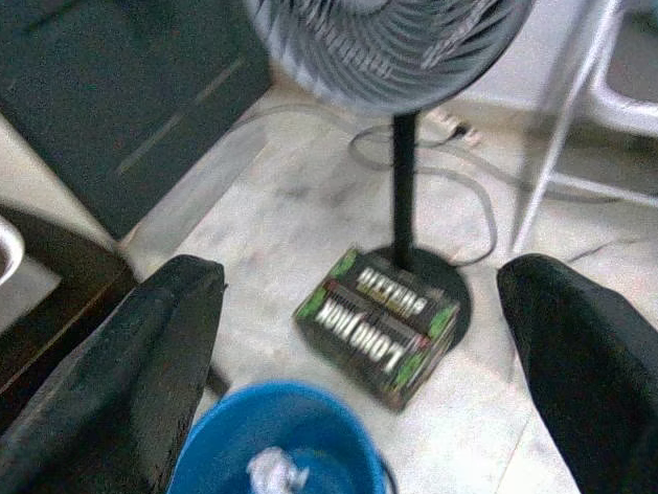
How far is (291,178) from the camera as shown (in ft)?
3.663

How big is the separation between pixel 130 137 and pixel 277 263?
45.5 centimetres

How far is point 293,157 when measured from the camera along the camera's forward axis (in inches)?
45.87

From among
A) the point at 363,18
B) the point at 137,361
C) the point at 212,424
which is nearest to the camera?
the point at 137,361

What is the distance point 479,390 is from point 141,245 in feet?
2.699

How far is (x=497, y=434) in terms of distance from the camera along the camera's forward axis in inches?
27.80

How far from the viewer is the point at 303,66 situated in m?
0.411

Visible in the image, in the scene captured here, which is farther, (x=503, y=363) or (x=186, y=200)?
(x=186, y=200)

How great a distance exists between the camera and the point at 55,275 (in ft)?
1.582

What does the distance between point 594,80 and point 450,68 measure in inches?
16.60

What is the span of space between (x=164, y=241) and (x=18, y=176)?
317 mm

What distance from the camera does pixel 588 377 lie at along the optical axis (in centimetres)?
7.0

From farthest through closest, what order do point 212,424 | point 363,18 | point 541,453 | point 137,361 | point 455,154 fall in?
1. point 455,154
2. point 541,453
3. point 212,424
4. point 363,18
5. point 137,361

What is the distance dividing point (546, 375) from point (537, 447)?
0.734 m

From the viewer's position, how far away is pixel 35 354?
44.5 centimetres

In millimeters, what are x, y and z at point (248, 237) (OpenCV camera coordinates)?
(-193, -23, 1023)

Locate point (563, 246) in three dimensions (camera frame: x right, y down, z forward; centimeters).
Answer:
(48.3, -0.1, 87.9)

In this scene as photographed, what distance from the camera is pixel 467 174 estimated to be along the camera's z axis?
102.9 cm

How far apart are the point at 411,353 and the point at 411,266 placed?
17.2 centimetres

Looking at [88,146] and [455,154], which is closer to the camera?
[88,146]

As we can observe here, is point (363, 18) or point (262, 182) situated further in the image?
point (262, 182)

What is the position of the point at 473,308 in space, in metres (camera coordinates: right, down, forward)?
(0.281, 0.120, 0.834)

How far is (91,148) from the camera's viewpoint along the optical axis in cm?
92.4
